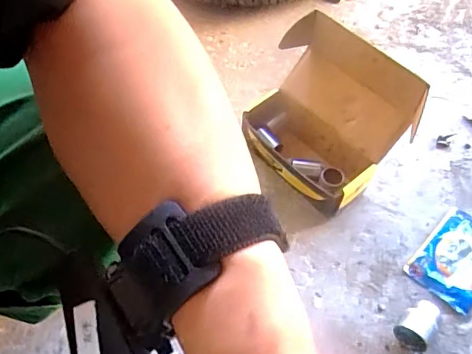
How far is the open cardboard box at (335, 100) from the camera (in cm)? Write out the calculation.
Opposite edges: (375, 46), (284, 180)
True size ≈ 20.8 cm
Size in pixels = √((375 − 284)² + (180 − 46)²) = 162 px
Focal length ≈ 480 px
Distance = focal length × true size ÷ size in pixels = 480 × 20.8 ÷ 162 = 61.6 cm
